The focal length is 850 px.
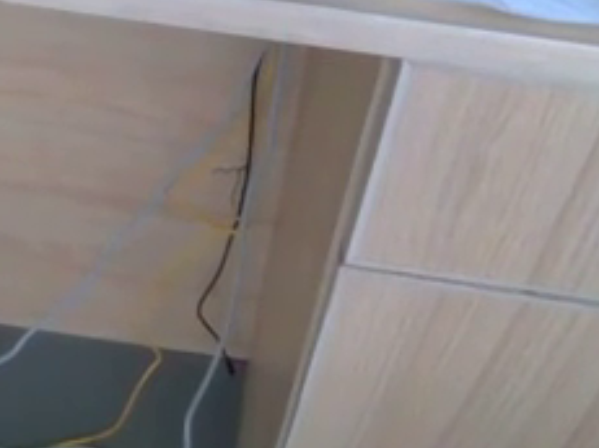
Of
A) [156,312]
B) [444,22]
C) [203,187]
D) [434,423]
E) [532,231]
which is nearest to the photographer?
[444,22]

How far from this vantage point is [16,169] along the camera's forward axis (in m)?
1.056

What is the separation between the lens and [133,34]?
90.7 cm

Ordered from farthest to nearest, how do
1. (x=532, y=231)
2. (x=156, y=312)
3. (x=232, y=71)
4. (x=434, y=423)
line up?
(x=156, y=312)
(x=232, y=71)
(x=434, y=423)
(x=532, y=231)

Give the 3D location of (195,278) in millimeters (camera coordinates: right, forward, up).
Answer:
(-143, 1193, -76)

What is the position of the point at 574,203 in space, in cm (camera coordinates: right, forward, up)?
(12.4, 40.0, 1.0)

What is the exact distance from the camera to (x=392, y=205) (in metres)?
0.407

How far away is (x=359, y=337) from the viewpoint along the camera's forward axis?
0.483 meters

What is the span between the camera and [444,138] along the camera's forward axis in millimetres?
376

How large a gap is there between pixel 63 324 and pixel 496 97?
1052mm

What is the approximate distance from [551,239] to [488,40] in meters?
0.123

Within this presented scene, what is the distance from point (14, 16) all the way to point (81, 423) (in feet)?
1.953

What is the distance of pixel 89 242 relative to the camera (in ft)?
3.769

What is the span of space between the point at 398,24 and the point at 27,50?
2.282 ft

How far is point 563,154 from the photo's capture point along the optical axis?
1.243 feet

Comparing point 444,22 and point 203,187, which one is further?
point 203,187

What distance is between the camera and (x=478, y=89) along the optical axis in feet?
1.171

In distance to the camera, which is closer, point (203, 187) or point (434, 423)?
point (434, 423)

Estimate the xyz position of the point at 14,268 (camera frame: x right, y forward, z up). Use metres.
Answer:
(-0.405, 1.200, -0.064)

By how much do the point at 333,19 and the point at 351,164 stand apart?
102 mm

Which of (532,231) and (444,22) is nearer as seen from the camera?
(444,22)

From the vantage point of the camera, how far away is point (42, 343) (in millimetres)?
1272

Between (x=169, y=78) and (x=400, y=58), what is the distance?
2.098ft
